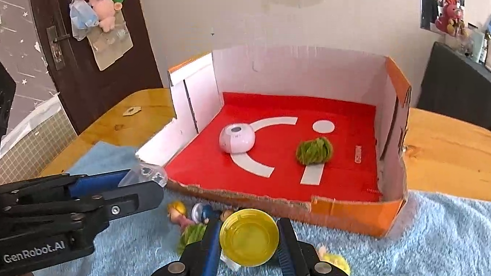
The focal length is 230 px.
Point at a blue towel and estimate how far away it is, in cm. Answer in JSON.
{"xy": [434, 243], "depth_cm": 15.2}
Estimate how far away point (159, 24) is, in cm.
126.8
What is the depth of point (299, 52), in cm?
29.1
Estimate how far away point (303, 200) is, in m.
0.215
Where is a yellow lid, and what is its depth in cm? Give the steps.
Pixel: (250, 234)
Opposite edges: (236, 262), (262, 211)
Apparent span = sqrt((262 - 236)^2 + (262 - 211)^2) = 57 px
Real span ≈ 3.0 cm
Depth = focal length * real span / apparent span = 230 * 3.0 / 57 = 12.1 cm
